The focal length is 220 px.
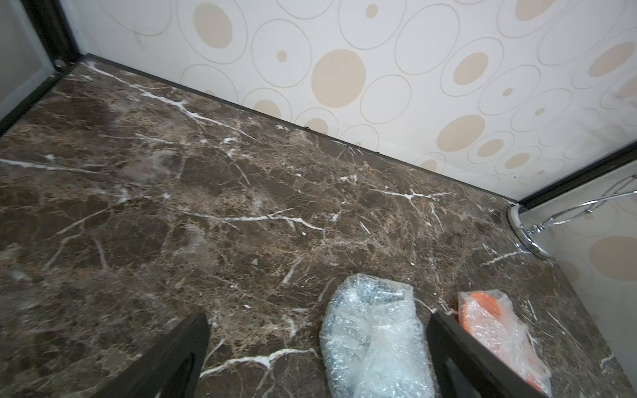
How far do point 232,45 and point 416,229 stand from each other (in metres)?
0.461

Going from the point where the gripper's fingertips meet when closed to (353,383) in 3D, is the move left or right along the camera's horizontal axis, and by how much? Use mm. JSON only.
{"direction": "right", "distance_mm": 40}

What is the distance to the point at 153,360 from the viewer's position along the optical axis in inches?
2.68

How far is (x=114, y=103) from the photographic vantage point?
1.060ft

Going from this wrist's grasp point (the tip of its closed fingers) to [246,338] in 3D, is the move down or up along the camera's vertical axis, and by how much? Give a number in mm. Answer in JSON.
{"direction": "down", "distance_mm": 93}

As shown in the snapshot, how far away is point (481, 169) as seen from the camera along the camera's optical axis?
639mm

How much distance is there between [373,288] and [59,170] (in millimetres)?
405

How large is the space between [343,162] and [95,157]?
37.8cm

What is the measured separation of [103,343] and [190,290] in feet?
0.247

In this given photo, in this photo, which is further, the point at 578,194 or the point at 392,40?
the point at 578,194

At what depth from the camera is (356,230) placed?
0.384m

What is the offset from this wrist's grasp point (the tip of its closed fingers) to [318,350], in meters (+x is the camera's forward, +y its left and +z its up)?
(0.170, -0.003, -0.119)

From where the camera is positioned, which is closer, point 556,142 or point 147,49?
point 147,49

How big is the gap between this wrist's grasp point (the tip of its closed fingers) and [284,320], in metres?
0.196

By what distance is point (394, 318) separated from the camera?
28.8 centimetres

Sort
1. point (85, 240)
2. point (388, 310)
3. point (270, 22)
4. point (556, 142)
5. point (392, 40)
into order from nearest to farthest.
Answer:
point (85, 240), point (388, 310), point (270, 22), point (392, 40), point (556, 142)

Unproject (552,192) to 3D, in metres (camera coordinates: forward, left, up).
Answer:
(0.690, -0.734, 0.020)

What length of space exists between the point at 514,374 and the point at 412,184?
1.626ft

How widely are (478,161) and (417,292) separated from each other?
1.459 ft

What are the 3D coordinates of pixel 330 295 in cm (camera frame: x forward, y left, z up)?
(30.5, -2.0, -12.4)

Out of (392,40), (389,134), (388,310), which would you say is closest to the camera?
(388,310)

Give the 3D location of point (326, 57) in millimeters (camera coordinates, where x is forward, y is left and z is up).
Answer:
(397, -20, 235)

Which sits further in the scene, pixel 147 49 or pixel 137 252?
pixel 147 49

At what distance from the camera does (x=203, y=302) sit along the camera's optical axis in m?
0.245

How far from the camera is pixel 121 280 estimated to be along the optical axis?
22.7 cm

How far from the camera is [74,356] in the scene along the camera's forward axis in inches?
7.46

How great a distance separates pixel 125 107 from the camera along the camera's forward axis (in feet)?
1.073
